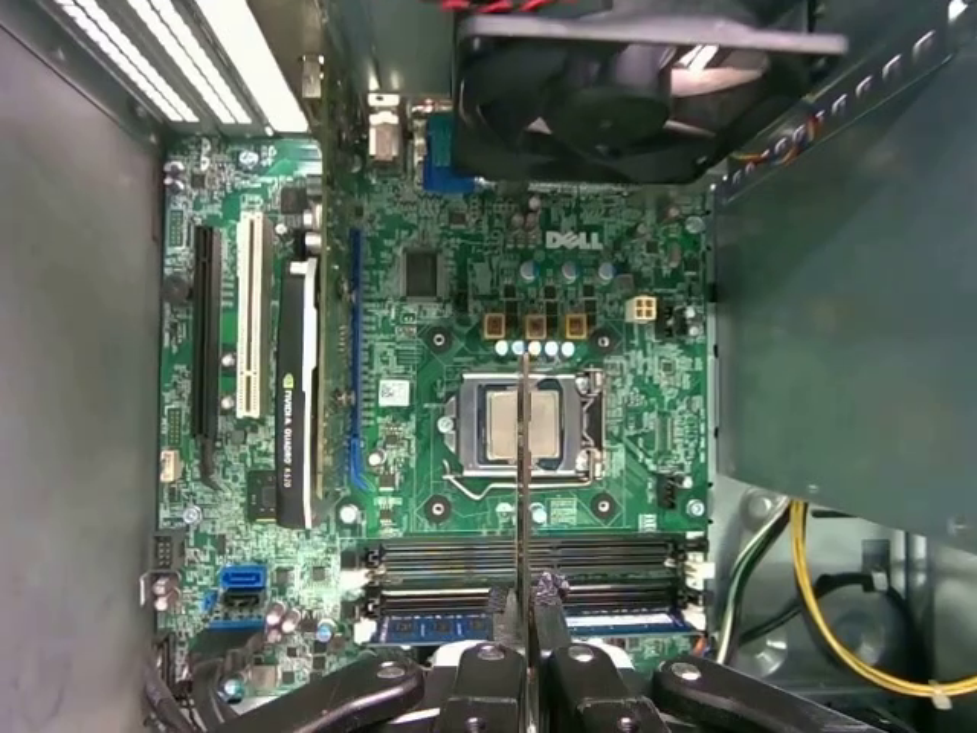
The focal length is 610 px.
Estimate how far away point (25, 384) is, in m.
0.18
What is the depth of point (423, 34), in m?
0.19
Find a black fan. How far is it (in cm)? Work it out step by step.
Location: (643, 90)
Edge pixels: (455, 91), (806, 91)
Size in the image = 806 - 455 = 351 px
Actual size ≈ 9.2 cm
Depth = focal length · actual size / size in the image = 610 · 9.2 / 351 = 16.0 cm
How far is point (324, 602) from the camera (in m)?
0.26
